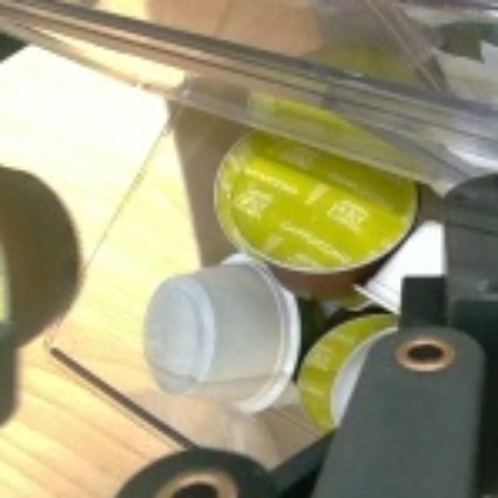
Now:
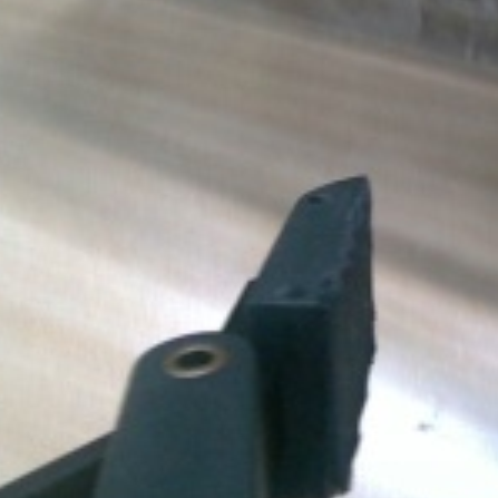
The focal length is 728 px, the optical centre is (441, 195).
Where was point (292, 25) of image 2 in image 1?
hidden
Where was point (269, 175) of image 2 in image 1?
out of view
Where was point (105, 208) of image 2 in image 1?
out of view
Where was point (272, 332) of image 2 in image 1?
on the gripper
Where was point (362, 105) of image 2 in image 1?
out of view
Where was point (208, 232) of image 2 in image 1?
out of view
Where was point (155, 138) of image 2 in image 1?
out of view
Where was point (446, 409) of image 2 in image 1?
out of view
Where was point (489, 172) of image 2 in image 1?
out of view
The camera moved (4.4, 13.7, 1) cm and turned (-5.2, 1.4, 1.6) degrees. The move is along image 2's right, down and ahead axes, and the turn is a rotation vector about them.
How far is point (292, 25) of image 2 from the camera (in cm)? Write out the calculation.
In image 1: hidden, so can't triangulate
Depth ≈ 23.8 cm
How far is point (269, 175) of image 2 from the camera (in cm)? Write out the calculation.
In image 1: out of view, so can't triangulate
Depth ≈ 19.5 cm
